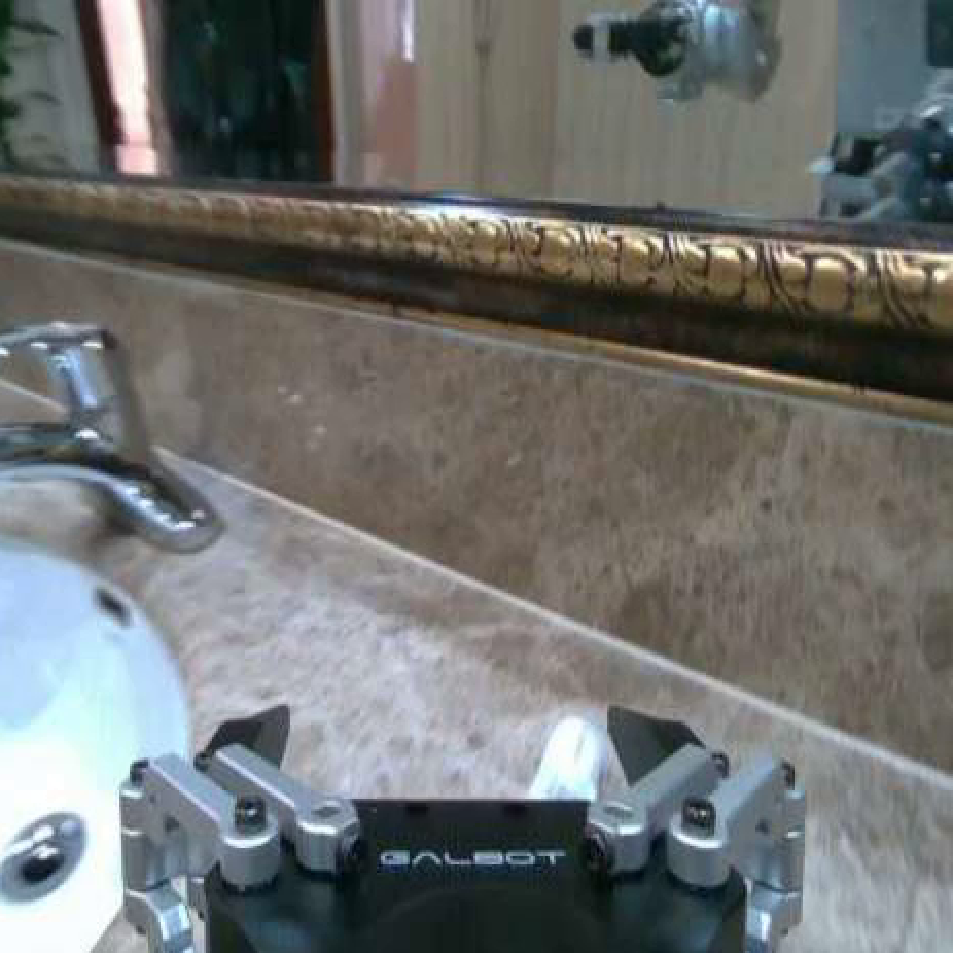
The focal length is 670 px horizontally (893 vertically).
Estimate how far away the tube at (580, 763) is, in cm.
31.5
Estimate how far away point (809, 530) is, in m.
0.307
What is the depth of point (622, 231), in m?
0.306
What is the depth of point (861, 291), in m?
0.256
